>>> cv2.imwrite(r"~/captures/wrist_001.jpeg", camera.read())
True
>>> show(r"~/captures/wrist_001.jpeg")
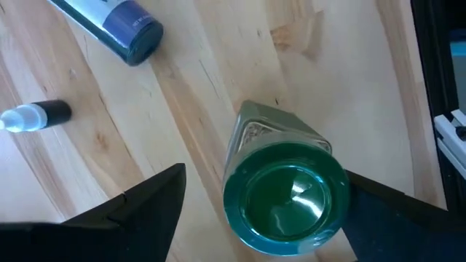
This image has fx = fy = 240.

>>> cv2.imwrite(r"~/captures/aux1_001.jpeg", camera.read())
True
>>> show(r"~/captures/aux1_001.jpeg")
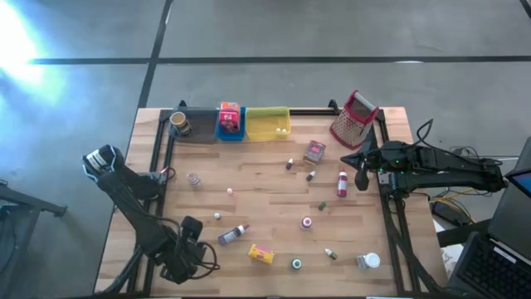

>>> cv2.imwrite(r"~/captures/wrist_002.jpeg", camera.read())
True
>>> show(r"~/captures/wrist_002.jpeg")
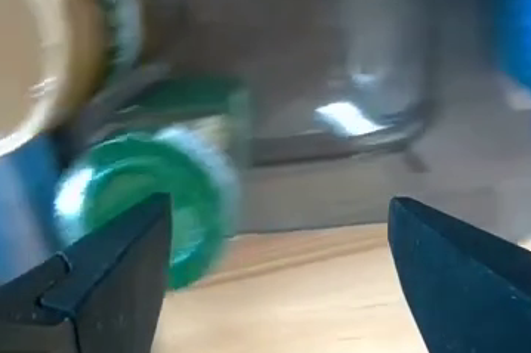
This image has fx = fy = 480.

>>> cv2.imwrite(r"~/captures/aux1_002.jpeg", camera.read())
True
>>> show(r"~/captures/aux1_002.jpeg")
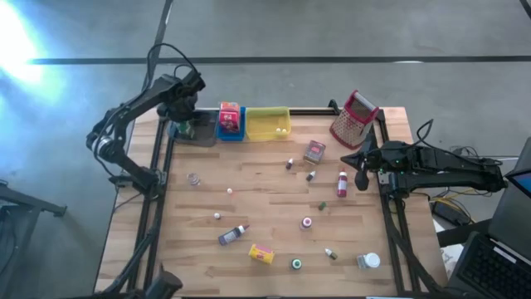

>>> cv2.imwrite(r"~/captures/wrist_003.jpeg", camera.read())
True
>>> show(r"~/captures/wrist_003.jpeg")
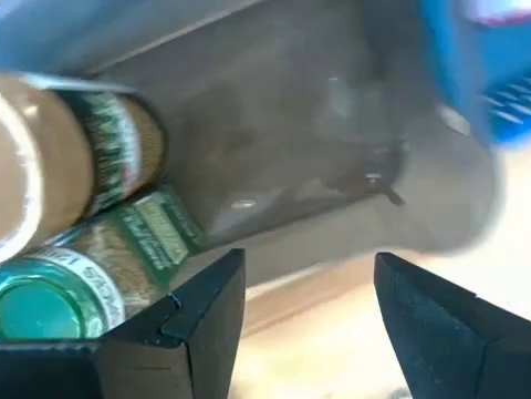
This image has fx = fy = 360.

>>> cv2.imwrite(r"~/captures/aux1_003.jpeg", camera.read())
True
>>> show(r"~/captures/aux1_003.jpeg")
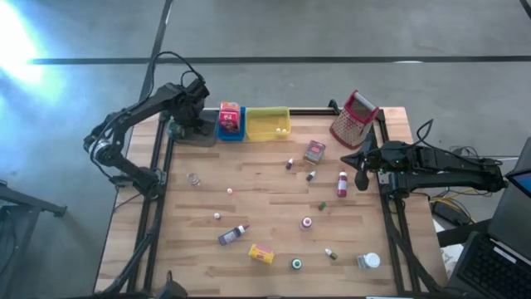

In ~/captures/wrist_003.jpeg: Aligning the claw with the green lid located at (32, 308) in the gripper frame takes 0.091 meters left and 0.017 meters down.
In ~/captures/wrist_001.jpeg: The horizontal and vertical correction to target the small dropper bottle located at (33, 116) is 0.144 meters left and 0.014 meters up.
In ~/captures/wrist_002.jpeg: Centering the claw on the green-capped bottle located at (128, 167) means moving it 0.038 meters left and 0.006 meters up.
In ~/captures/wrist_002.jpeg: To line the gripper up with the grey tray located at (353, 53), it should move 0.043 meters right and 0.014 meters up.
